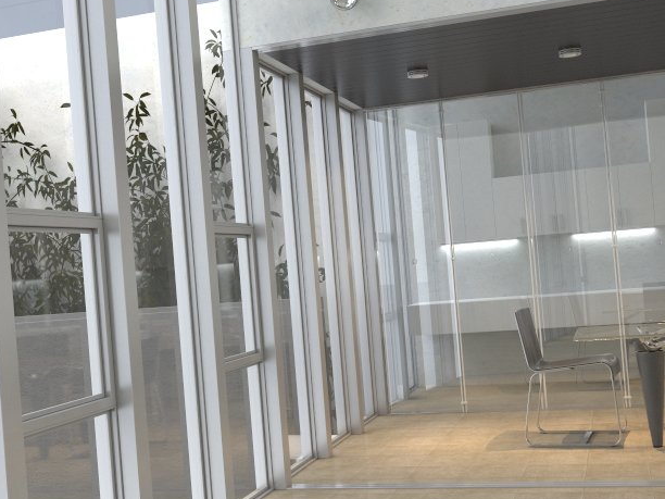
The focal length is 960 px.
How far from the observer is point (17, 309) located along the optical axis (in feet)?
11.6

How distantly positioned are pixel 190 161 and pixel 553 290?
4.11 meters

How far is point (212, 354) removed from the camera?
497cm

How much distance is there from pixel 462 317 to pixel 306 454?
225cm

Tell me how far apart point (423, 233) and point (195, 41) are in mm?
3773

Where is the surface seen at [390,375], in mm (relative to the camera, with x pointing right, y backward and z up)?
(511, -8490, -1111)

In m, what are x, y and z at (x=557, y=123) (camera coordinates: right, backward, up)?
(1.87, -8.07, 1.05)

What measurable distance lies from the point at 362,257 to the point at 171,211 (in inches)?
150

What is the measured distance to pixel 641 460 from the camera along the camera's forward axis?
19.4ft

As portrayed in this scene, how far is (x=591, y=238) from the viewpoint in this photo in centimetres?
798

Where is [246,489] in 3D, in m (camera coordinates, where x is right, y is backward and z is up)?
(-0.50, -5.51, -1.38)

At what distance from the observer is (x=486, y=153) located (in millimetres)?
8233

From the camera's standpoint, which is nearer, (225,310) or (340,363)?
(225,310)

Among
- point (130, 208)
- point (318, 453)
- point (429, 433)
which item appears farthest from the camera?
point (429, 433)

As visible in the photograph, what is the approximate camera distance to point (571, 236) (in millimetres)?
8041

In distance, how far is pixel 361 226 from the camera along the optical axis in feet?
27.9

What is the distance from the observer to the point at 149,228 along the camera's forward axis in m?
4.61

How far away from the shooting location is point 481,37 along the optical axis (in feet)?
20.1

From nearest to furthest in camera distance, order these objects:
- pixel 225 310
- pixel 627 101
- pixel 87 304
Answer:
pixel 87 304, pixel 225 310, pixel 627 101

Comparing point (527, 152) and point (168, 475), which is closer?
point (168, 475)

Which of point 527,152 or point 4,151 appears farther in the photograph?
point 527,152

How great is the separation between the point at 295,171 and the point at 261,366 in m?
1.57

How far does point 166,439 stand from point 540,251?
14.5 feet
